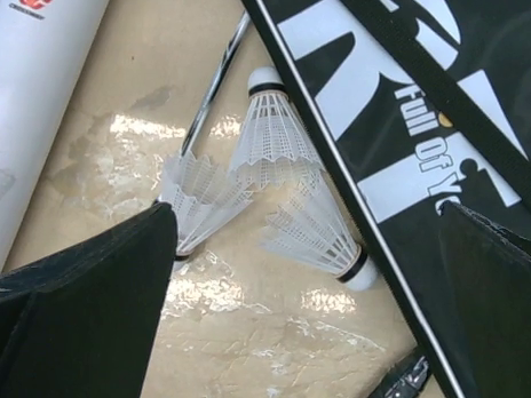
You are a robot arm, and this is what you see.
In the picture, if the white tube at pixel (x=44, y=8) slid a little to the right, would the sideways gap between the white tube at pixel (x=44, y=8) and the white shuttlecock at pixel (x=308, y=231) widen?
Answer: No.
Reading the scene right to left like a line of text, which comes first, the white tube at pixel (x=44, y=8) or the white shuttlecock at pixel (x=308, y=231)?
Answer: The white shuttlecock.
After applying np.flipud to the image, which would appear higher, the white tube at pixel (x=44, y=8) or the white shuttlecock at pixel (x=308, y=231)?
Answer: The white shuttlecock.
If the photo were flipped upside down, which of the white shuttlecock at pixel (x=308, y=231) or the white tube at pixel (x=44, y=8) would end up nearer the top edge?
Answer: The white shuttlecock.
